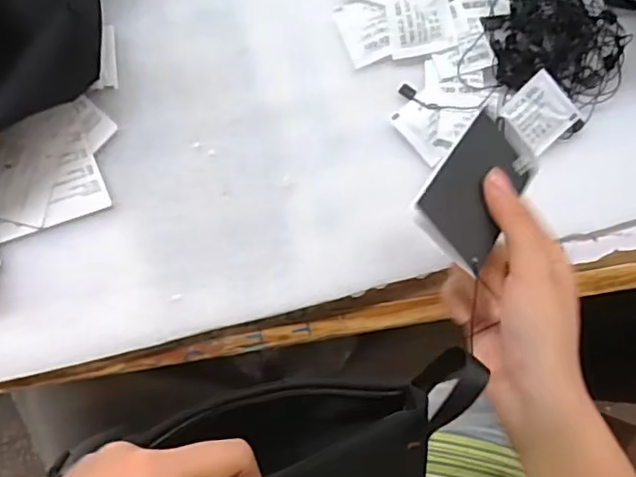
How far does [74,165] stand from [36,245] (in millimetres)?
55

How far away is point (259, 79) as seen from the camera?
418 millimetres

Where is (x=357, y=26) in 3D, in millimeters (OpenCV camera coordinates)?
(29, -137, 420)

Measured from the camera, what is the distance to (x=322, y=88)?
0.42m

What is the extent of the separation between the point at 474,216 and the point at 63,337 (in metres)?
0.26

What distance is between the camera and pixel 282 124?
0.41m

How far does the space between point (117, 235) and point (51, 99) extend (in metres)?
0.09

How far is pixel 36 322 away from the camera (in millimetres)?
393

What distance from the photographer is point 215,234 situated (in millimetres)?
402

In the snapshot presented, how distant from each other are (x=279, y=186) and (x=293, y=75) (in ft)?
0.24

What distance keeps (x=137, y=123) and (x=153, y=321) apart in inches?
4.95

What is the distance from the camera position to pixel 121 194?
0.41 metres

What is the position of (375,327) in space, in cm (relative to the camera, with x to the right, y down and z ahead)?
(4.0, 6.1, 39.8)

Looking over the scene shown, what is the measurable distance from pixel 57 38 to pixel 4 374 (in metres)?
0.20

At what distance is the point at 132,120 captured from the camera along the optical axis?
411mm

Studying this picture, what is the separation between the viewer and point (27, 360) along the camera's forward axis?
1.268 ft

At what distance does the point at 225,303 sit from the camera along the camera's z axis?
395 mm

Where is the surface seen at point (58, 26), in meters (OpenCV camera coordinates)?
(-0.141, -0.114, 0.372)
